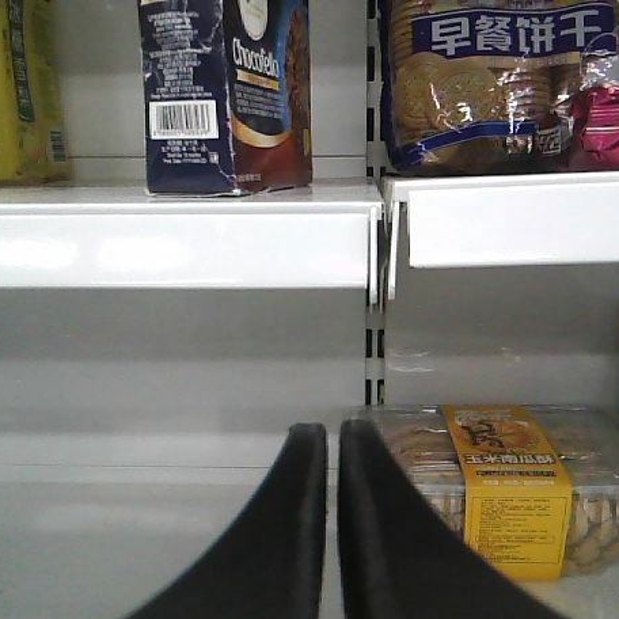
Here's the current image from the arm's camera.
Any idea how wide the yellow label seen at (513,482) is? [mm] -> 73 mm
